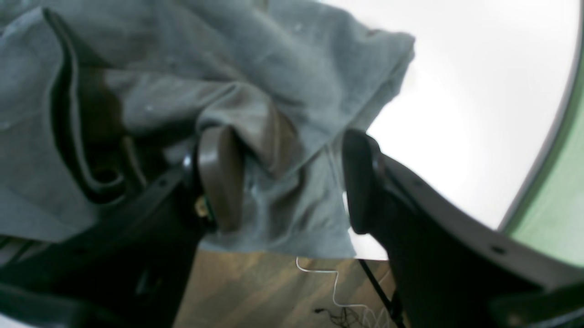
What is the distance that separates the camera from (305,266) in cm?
119.0

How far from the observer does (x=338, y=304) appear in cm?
130.6

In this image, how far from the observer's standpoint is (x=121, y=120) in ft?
0.360

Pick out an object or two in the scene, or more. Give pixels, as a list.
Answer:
- t-shirt [292,83]

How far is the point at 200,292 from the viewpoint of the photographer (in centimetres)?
114.5

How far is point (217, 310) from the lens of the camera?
1.199 metres

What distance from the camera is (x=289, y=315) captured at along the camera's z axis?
1.281 metres

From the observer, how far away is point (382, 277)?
1.274m
